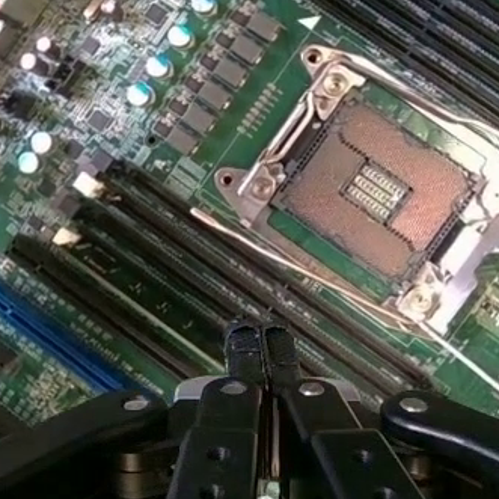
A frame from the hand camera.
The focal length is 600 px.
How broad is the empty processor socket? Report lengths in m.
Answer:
0.058
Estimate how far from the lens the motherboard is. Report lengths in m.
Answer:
0.225
